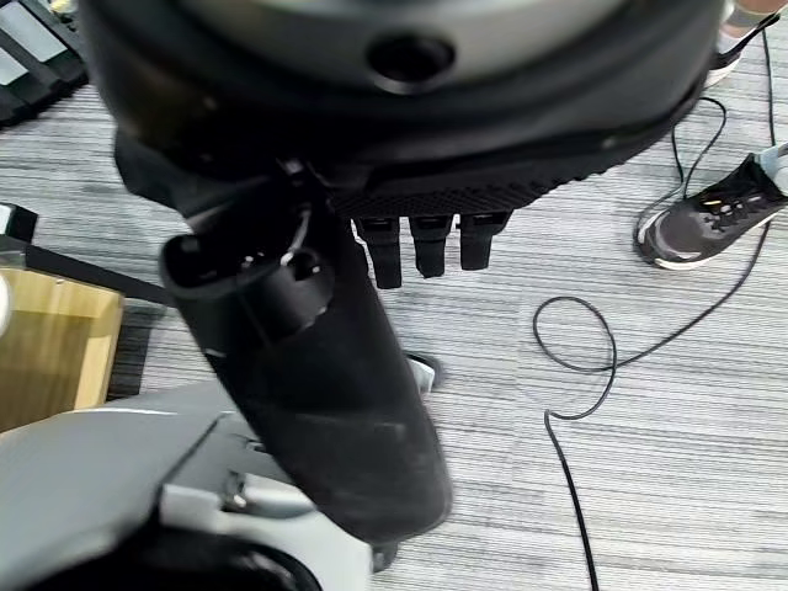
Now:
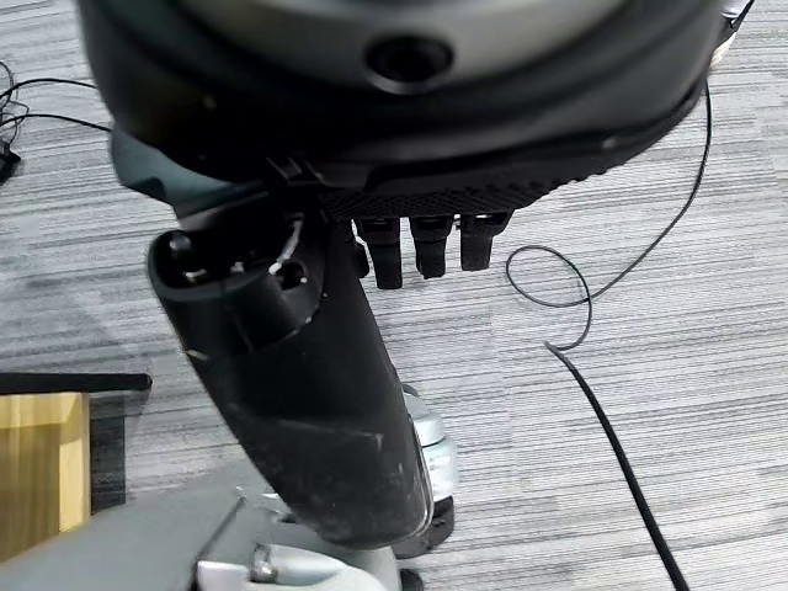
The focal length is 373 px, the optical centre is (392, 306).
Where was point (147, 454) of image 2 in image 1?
[164, 367]
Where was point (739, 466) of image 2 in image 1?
[736, 503]
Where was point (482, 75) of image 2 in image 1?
on the gripper
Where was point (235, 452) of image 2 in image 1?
hidden
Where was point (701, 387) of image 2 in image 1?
[715, 417]
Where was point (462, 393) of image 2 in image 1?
[472, 373]
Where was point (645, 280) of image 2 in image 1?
[682, 300]
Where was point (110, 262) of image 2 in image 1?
hidden
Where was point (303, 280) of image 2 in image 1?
on the gripper
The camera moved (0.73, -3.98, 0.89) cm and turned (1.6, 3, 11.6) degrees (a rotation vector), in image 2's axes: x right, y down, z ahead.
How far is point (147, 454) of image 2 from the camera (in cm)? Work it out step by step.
In image 1: (164, 367)
Lens distortion: small
Corrected for the turn = (164, 367) rotated by (-1.6, -3, -11.6) degrees = (154, 428)
Parallax in y = 428 - 454 = -26 px
Pixels from centre = 428 - 306 = 122 px
Depth = (focal length * move down - pixels from centre * move ahead) / parallax = (373 * (-3.98) - 122 * 0.89) / (-26) = (-1484.54 - 108.58) / (-26) = -1593.12 / (-26) = 61.3 cm
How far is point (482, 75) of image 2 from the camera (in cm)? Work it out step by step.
In image 1: it moves with the camera, so can't triangulate
Depth ~ 4.6 cm
